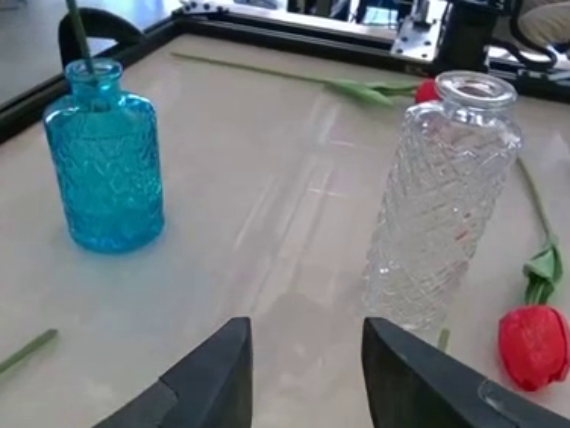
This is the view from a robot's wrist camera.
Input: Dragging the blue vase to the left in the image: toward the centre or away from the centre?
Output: Away from the centre
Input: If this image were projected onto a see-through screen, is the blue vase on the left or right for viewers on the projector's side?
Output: Left
